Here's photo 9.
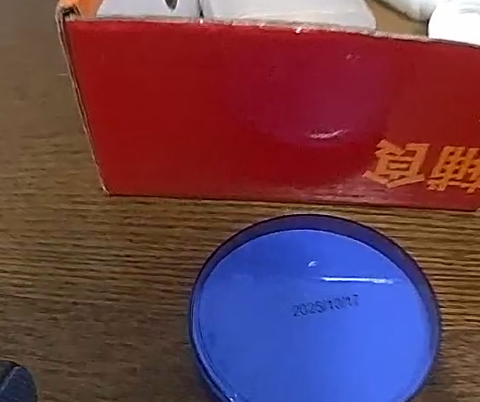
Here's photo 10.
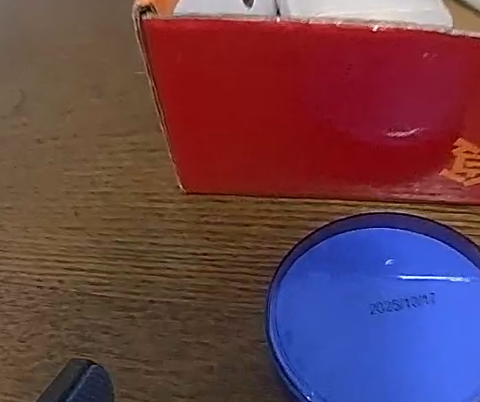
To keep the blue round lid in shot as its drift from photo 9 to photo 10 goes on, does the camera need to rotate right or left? right
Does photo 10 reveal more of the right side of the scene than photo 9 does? no
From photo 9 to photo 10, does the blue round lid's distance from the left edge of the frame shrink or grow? grow
